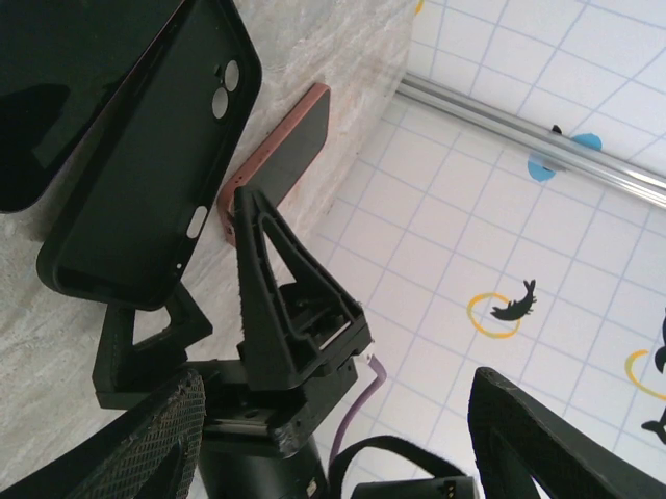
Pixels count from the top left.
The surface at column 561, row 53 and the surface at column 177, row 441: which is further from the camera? The surface at column 561, row 53.
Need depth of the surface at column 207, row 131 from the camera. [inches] About 9.0 inches.
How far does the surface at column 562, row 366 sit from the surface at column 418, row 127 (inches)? About 17.4 inches.
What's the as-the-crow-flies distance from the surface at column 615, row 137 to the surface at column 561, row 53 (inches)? About 6.9 inches.
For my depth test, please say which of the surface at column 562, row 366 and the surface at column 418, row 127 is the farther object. The surface at column 418, row 127.
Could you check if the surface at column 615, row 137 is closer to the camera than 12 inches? No.
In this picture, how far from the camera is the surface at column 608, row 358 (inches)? About 23.6 inches.
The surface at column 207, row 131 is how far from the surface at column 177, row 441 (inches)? About 7.3 inches.
